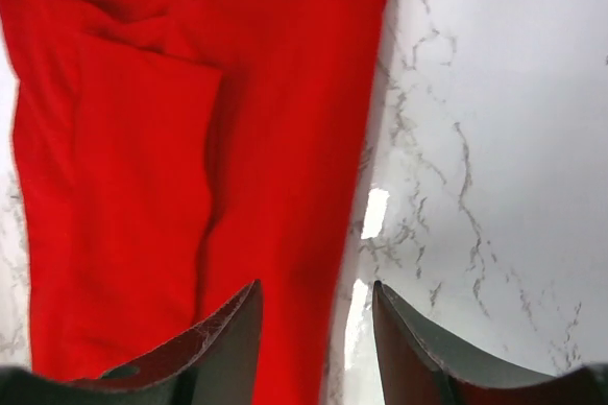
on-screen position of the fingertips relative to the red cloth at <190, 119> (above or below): below
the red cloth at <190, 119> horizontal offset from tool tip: left 5.5 centimetres
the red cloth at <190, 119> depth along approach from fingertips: 7.6 centimetres
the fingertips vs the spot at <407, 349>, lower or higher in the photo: higher
